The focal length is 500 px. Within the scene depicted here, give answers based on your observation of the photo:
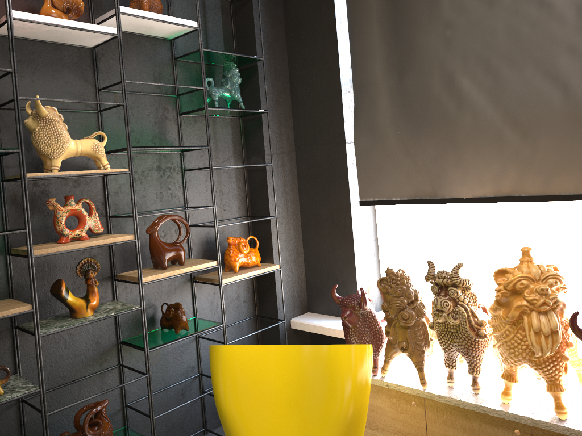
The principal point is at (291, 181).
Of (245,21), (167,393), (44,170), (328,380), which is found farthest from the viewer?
(245,21)

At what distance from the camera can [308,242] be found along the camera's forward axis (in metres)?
3.47

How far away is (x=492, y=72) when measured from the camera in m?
2.56

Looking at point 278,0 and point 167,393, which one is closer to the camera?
point 167,393

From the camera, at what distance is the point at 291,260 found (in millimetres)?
3419

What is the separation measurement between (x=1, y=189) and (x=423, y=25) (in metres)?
2.29

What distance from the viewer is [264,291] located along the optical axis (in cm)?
338

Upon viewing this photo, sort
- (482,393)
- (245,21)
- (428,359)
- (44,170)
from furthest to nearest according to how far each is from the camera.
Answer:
(245,21)
(428,359)
(44,170)
(482,393)

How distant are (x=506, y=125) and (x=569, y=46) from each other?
0.45 metres

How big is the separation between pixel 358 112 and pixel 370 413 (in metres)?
1.70

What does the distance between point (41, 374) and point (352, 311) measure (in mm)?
1387

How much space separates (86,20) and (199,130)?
2.89ft

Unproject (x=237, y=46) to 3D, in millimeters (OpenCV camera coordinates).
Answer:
(-363, -916, 3399)

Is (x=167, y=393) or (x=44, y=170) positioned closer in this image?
(x=44, y=170)

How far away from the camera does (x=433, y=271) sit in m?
2.16

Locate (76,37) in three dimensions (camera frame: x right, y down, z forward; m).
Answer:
(-1.04, -0.70, 2.45)

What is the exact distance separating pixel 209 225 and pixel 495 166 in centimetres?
170

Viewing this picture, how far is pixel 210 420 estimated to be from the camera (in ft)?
10.1

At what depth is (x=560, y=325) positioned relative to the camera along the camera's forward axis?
6.00 feet

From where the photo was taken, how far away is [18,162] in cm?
235

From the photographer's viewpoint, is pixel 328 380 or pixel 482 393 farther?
pixel 482 393

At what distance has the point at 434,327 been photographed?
2.23m

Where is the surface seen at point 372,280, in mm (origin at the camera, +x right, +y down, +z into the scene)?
(544, 658, 3352)
